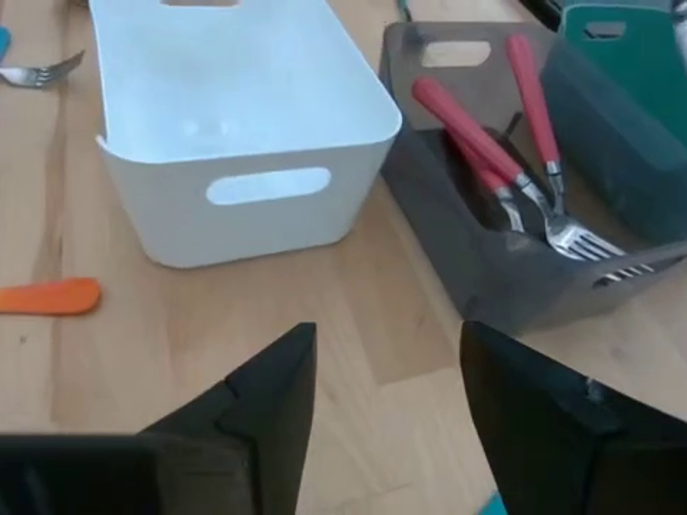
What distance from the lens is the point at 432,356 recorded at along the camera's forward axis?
0.793 feet

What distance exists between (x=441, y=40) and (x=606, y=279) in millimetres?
212

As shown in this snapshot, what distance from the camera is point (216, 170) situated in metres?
0.19

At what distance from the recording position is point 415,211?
11.03 inches

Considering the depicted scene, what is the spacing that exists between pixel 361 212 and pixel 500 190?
90 mm

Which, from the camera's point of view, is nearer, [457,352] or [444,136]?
[457,352]

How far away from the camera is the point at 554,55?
1.180 ft

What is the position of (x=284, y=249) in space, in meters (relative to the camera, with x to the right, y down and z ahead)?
(-0.033, -0.004, 0.260)

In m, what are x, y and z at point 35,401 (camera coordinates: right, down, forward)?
(-0.130, 0.060, 0.193)

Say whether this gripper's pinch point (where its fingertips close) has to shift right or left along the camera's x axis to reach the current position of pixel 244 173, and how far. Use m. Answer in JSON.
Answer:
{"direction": "left", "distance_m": 0.053}

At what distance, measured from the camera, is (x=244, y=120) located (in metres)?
0.32

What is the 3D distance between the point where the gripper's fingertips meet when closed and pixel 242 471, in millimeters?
60

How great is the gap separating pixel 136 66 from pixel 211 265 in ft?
0.49

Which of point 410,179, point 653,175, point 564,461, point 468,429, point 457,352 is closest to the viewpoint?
point 564,461

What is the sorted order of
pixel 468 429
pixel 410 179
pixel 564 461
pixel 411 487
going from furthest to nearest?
pixel 410 179 > pixel 468 429 > pixel 411 487 > pixel 564 461

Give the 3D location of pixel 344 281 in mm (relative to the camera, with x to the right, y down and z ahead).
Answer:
(0, 13, 261)

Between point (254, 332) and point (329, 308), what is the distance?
0.04 meters

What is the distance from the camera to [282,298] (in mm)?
247

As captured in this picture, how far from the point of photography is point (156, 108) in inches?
12.28

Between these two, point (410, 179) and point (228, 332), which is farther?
point (410, 179)

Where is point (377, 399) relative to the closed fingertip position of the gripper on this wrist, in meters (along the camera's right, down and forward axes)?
(0.006, 0.049, 0.113)

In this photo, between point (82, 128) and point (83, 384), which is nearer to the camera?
point (83, 384)

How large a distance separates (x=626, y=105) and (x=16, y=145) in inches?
15.48

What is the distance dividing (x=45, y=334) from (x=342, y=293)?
0.474 ft

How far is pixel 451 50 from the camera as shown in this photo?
1.188ft

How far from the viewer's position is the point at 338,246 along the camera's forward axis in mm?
276

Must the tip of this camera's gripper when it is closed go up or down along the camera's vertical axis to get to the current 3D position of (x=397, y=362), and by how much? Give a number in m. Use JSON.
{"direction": "down", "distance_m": 0.035}
